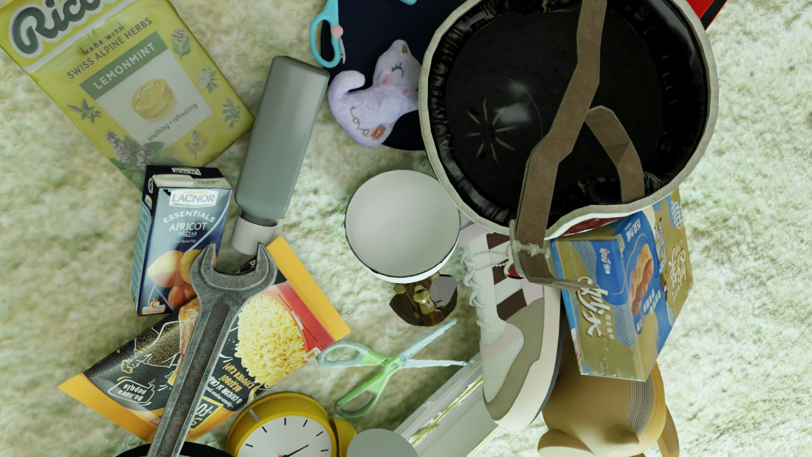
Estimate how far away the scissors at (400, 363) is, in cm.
65.4
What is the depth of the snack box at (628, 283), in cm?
62.2
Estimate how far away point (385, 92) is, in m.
0.523
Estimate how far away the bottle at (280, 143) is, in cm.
51.2
